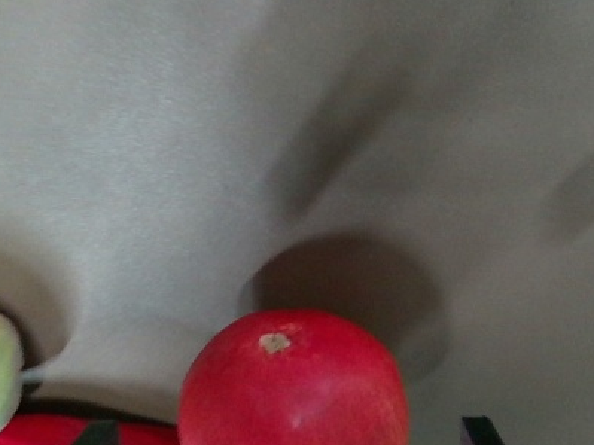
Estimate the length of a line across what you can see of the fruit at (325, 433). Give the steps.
Physical size ≈ 7.0 cm
Endpoints: (177, 433), (408, 433)
Size in the image = 408 - 177 = 231 px
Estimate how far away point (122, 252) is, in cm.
20.5
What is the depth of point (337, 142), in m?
0.174
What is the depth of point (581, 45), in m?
0.152
